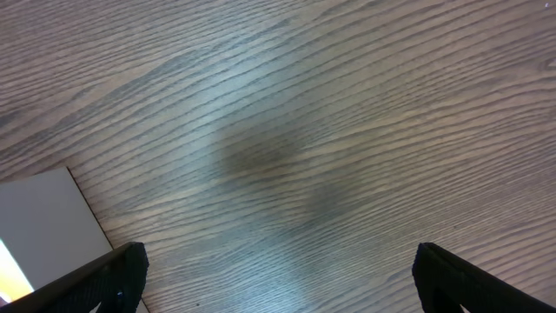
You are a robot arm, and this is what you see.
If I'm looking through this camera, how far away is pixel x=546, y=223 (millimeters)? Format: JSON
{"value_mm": 311}
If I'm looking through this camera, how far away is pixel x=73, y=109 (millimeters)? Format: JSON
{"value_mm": 255}
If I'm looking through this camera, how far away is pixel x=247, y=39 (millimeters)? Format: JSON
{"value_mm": 258}
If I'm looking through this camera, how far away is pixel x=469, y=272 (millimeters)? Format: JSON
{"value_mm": 69}
